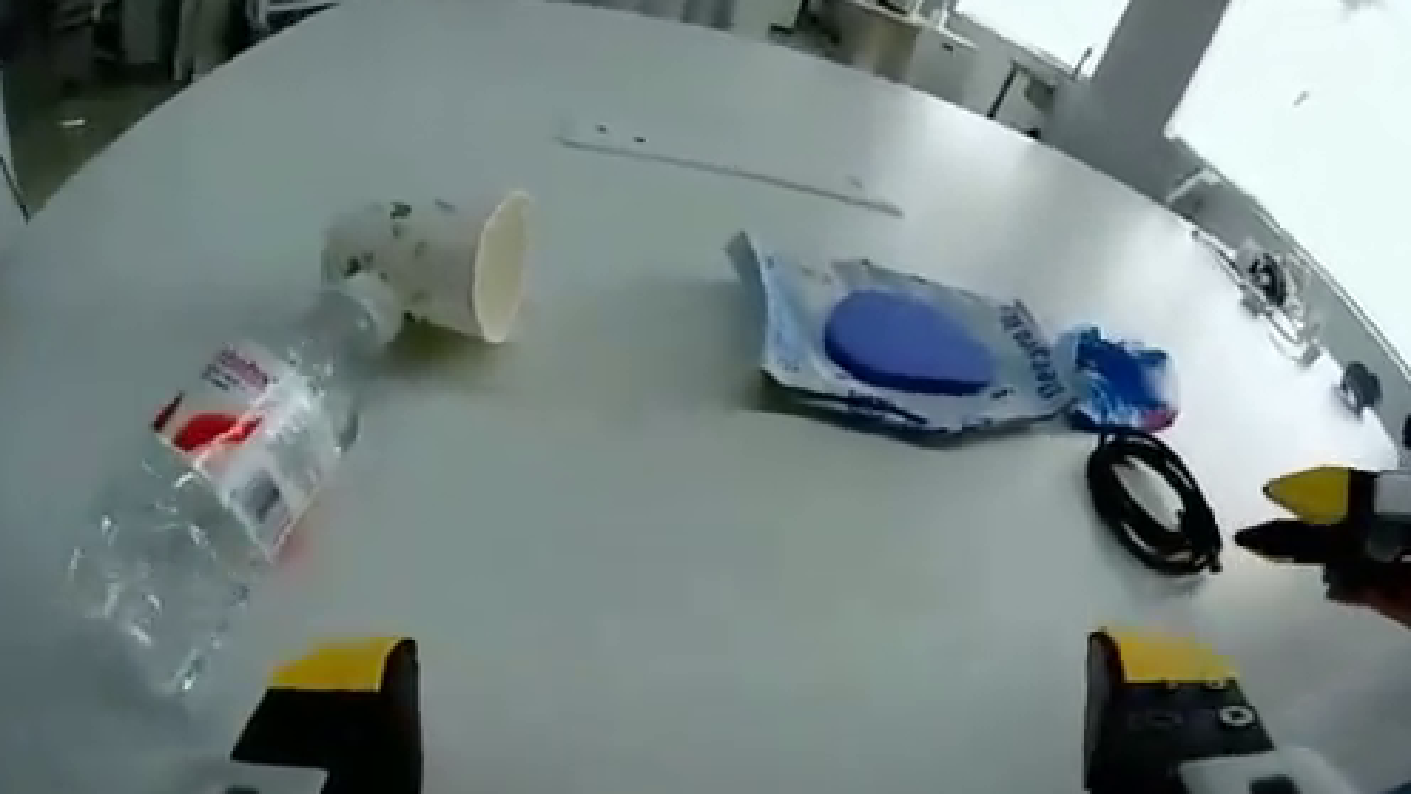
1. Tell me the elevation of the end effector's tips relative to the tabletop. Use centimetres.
around 7.3 cm
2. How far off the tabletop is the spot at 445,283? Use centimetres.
around 4.7 cm
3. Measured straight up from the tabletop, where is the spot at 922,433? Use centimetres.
around 0.0 cm
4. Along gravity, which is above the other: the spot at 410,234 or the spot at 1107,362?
the spot at 410,234
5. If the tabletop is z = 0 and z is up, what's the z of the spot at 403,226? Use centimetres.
around 5.8 cm
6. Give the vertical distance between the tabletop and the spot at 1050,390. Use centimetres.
around 1.8 cm
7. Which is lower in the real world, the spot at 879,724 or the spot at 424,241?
the spot at 879,724
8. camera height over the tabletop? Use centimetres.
around 19.1 cm
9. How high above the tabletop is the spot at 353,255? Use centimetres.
around 4.5 cm
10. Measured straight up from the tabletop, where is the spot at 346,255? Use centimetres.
around 4.4 cm
